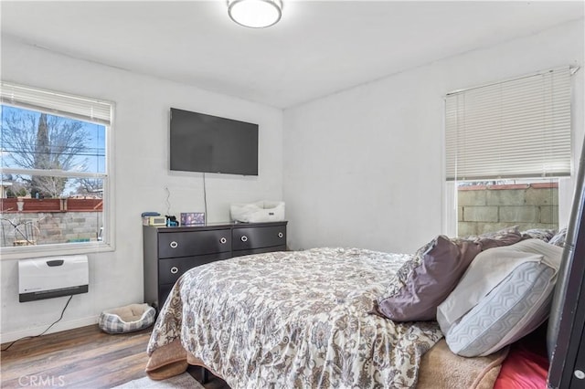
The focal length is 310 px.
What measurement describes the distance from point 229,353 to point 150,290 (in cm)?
193

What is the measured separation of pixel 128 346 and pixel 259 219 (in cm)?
182

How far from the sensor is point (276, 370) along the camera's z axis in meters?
1.36

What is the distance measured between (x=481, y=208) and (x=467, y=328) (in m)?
2.04

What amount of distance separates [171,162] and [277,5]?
213 cm

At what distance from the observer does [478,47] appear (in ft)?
8.88

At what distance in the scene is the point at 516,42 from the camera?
255 cm

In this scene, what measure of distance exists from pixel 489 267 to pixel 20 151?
11.8 ft

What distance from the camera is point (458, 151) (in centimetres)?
284

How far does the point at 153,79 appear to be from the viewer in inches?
134

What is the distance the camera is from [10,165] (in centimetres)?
270

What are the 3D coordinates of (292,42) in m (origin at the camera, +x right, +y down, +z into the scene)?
(0.00, -1.29, 2.62)

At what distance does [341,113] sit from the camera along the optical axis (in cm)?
382

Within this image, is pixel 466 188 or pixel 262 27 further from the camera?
pixel 466 188

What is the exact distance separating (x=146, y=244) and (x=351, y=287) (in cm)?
244

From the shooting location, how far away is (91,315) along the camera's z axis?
3.00m

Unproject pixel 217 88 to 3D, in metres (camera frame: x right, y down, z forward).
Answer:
(-0.92, -1.30, 3.77)

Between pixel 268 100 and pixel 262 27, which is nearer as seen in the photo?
pixel 262 27

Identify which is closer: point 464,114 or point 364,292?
point 364,292

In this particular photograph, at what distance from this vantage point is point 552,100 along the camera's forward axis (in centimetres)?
238

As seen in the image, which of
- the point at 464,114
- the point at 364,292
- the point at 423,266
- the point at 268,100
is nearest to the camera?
the point at 423,266

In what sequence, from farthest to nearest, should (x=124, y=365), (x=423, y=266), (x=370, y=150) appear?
(x=370, y=150) > (x=124, y=365) > (x=423, y=266)

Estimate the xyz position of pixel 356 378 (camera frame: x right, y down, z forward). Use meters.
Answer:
(0.23, 0.67, 1.13)
